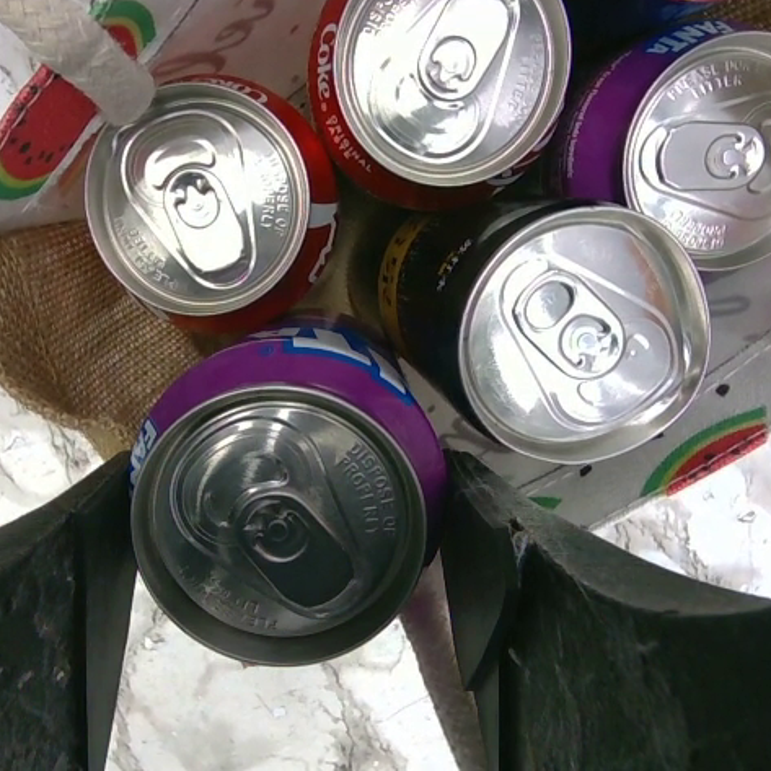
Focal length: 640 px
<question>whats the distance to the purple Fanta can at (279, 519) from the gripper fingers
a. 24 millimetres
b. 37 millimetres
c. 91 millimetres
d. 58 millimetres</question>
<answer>b. 37 millimetres</answer>
